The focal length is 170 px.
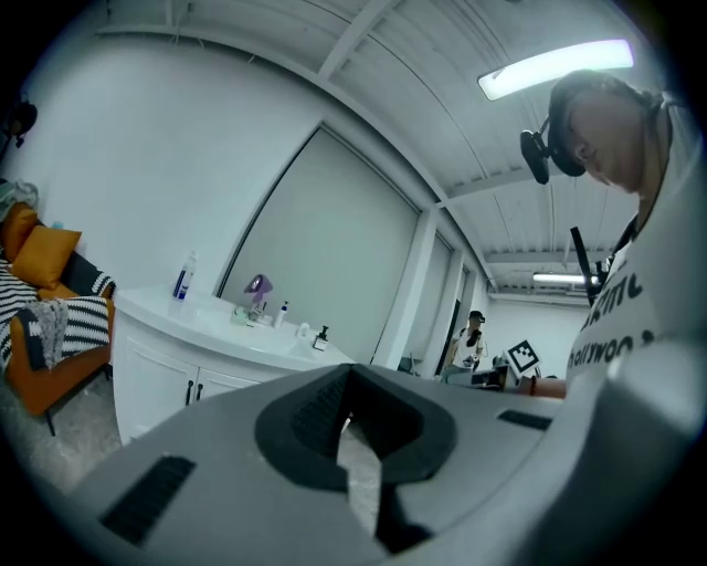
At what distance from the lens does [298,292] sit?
124.0 cm

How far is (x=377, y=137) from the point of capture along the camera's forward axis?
1342 mm

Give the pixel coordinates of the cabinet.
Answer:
(165,359)

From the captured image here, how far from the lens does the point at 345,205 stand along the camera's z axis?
1.404m

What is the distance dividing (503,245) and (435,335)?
193.0 cm

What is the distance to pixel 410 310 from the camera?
170.4cm

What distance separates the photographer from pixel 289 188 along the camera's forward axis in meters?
1.146

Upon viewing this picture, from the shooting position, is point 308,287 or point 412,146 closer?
point 308,287

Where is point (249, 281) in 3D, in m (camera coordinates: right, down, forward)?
(-0.688, -0.004, 1.045)

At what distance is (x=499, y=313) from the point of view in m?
3.097

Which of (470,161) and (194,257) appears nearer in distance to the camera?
(194,257)

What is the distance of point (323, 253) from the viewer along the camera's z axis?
4.353 ft

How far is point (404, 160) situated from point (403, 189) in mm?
325

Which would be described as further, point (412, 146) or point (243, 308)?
point (412, 146)

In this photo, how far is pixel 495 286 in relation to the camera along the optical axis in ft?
10.408

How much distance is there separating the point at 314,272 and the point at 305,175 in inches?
31.58

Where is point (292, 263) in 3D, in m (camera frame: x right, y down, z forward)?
(-0.426, -0.136, 1.200)

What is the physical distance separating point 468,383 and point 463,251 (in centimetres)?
272.4
